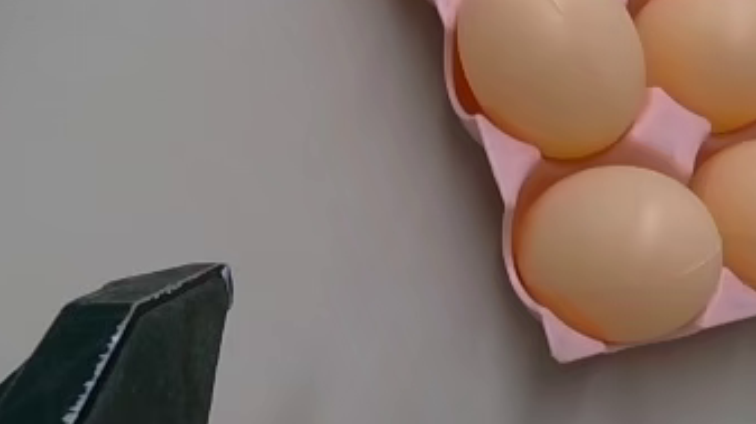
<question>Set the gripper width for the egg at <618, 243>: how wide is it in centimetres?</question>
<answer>4.4 cm.</answer>
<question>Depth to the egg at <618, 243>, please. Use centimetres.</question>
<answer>18.3 cm.</answer>
